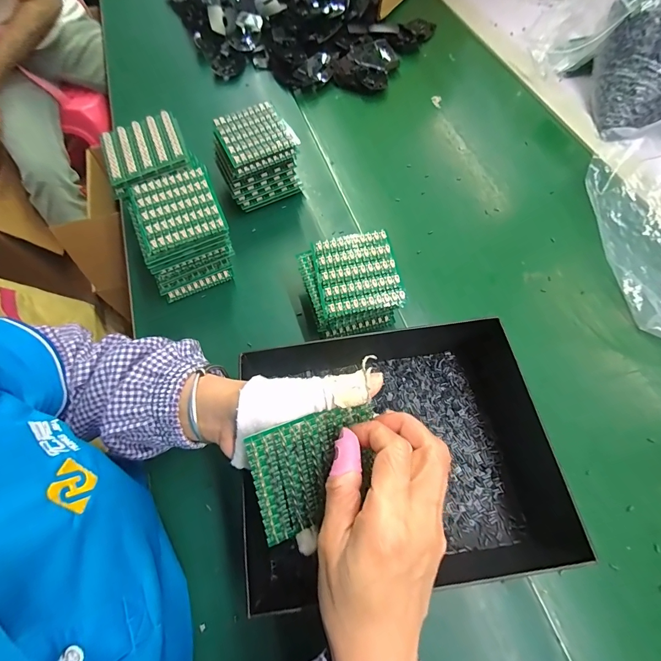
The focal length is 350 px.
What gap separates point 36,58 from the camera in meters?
0.887

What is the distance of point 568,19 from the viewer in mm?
565

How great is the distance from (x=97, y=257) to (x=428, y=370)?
29.39 inches

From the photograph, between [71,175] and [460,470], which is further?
[71,175]

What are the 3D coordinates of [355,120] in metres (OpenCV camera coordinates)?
(0.040, -0.350, 0.554)

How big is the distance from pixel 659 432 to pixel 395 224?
1.183 feet

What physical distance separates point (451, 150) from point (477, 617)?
1.835 feet

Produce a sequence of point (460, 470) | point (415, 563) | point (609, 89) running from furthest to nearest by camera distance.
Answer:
point (609, 89) → point (460, 470) → point (415, 563)

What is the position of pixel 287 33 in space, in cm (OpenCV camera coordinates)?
(-7.8, -54.0, 58.7)

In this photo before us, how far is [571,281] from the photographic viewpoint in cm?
44.5

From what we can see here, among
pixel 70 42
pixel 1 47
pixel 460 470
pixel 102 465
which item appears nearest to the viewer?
pixel 102 465

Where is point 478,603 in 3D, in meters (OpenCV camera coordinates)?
(0.119, 0.219, 0.310)

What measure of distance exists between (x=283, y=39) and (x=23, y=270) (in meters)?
0.892

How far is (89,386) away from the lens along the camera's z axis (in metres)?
0.283

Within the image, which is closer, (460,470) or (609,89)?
(460,470)

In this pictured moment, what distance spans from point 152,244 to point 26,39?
3.085ft

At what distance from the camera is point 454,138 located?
0.540 metres

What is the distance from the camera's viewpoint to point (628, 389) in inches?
15.55

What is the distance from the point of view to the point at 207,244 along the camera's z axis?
14.27 inches

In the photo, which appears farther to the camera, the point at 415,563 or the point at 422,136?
the point at 422,136

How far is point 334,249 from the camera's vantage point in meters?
0.358

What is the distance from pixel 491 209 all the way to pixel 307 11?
0.498m

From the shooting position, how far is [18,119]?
2.747 ft
